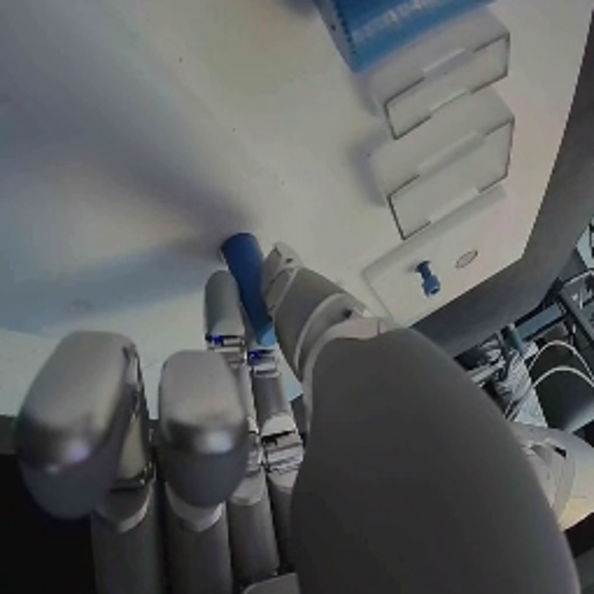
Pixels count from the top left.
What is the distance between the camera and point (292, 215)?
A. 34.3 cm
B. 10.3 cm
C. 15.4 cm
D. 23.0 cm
C
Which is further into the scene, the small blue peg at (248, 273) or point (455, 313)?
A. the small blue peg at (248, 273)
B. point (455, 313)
B
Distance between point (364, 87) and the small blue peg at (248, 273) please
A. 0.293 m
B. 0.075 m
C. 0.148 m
B
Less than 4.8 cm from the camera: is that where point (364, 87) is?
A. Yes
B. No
B
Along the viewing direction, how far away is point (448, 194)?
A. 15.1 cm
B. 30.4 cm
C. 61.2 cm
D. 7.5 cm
A
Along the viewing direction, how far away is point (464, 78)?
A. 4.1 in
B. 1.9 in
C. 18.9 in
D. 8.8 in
A
